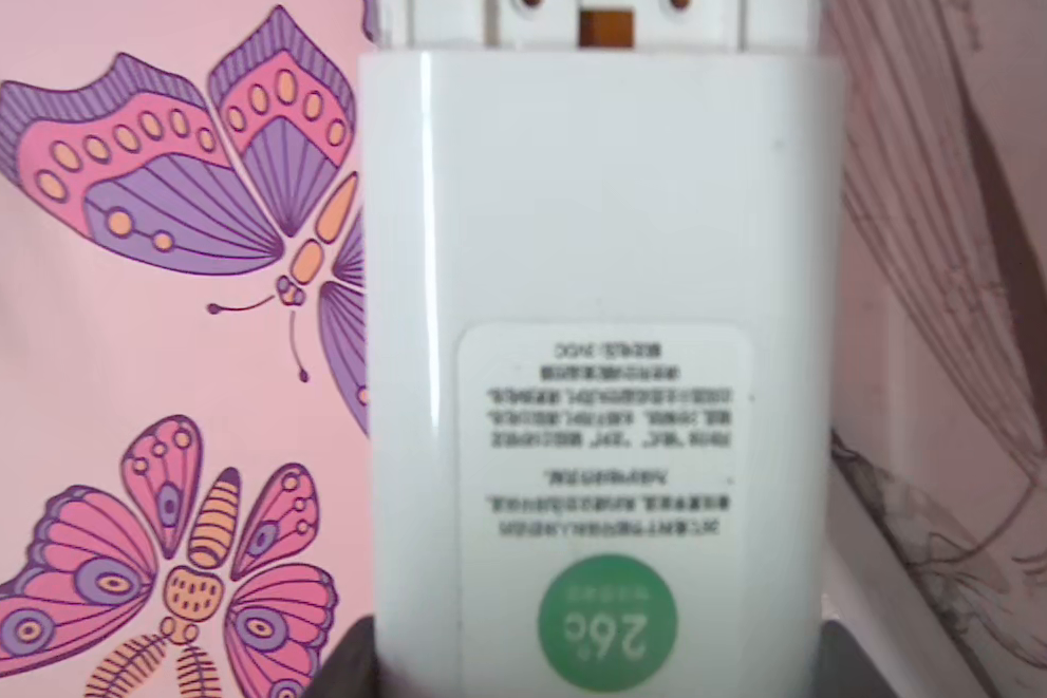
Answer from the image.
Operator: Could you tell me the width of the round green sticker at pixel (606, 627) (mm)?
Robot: 15 millimeters
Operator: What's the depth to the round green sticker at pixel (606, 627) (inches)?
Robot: 3.1 inches
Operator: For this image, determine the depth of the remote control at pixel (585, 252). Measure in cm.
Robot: 7.6 centimeters
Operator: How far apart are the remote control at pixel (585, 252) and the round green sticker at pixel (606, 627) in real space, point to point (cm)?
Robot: 3.9 centimeters
